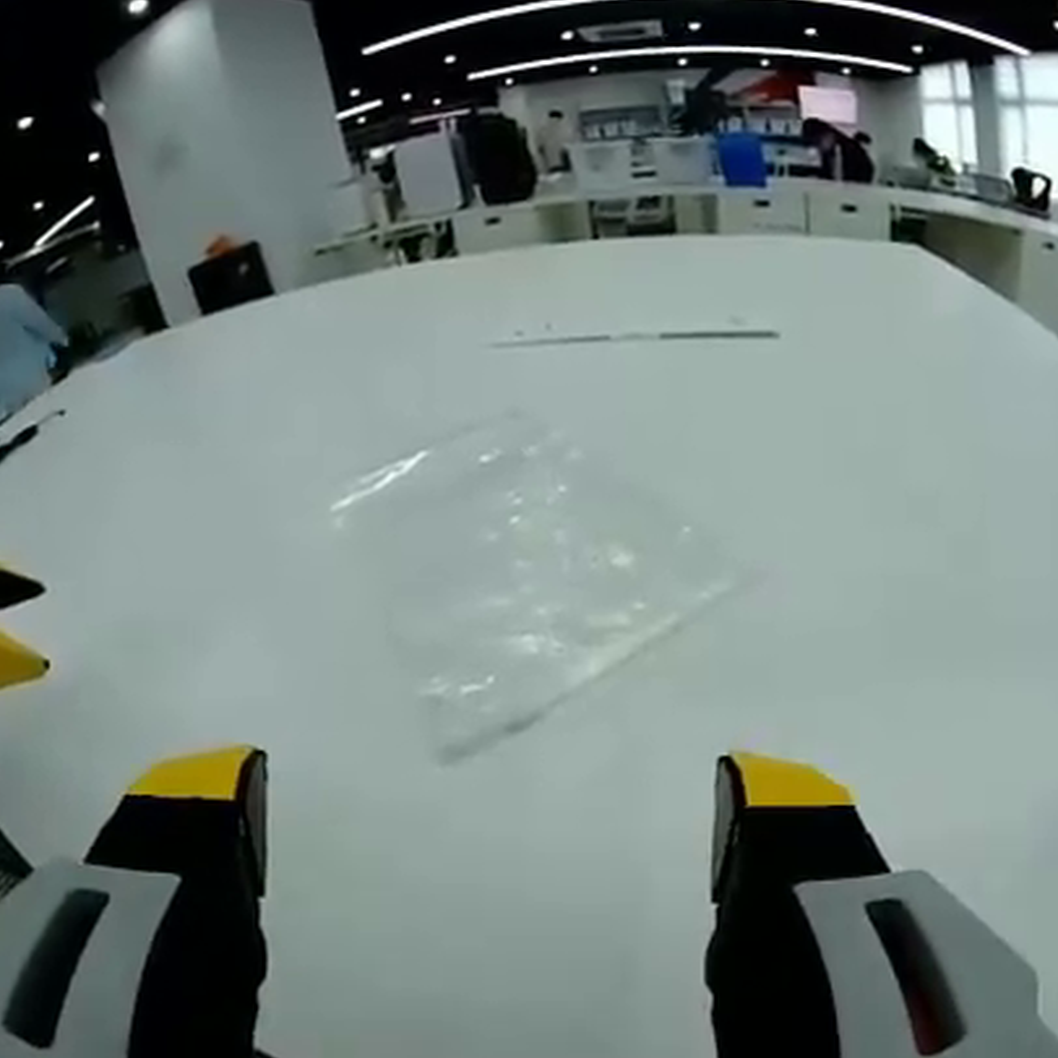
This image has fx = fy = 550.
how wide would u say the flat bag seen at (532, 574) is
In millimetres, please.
~150 millimetres.
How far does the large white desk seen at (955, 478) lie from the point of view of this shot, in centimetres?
~21.8 centimetres.
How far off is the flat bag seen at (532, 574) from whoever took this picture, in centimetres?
~25.3 centimetres.
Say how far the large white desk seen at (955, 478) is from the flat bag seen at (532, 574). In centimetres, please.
~24.2 centimetres.
